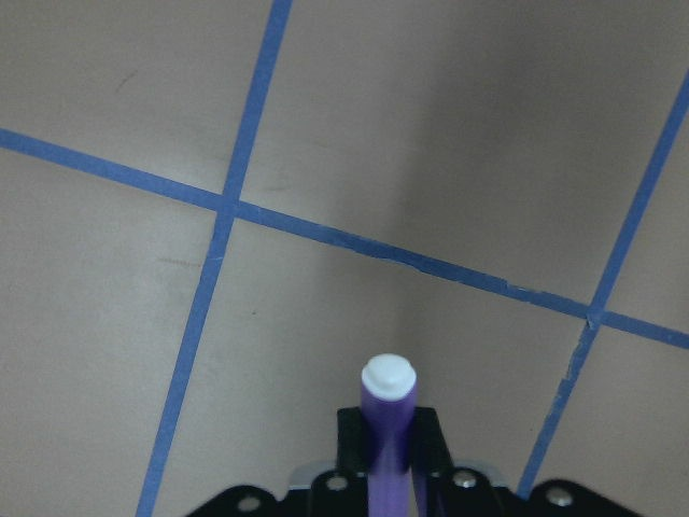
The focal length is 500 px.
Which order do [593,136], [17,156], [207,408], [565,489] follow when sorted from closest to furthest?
[565,489] < [17,156] < [593,136] < [207,408]

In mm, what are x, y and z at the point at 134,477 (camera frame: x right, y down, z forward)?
(-142, 142, 325)

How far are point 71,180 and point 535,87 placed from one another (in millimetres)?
260

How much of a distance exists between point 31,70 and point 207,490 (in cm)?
26.9

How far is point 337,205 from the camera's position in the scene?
290 mm

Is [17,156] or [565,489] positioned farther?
[17,156]

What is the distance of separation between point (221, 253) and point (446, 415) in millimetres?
176

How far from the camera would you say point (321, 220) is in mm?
291

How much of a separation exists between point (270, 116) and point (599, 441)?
0.30 metres

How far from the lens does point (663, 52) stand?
11.08 inches

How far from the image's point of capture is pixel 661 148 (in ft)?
0.97

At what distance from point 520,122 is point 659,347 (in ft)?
0.58

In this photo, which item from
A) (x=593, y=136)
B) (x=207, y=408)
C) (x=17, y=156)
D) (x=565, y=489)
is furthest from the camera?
(x=207, y=408)

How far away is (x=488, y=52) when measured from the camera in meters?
0.27

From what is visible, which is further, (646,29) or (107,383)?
(107,383)

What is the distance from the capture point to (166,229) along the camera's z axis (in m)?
0.28

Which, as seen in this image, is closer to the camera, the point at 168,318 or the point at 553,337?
the point at 168,318

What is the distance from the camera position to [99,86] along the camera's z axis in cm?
26.3

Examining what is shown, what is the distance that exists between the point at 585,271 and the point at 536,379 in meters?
0.08

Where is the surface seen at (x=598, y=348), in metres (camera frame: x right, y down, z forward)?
(0.158, 0.059, 0.326)

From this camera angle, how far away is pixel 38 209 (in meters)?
0.28

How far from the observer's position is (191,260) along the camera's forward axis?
29.1cm

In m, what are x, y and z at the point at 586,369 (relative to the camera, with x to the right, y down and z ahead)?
(0.152, 0.073, 0.329)
